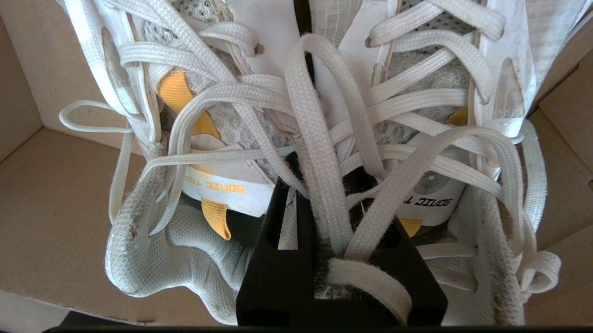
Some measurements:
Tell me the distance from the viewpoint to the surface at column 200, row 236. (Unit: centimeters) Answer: The depth is 15.1 cm.
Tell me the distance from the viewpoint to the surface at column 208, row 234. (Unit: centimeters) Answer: The depth is 15.4 cm.
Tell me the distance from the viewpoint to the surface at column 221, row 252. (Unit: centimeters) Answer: The depth is 15.4 cm.
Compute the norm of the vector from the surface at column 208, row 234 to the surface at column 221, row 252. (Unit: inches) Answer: About 0.5 in apart.
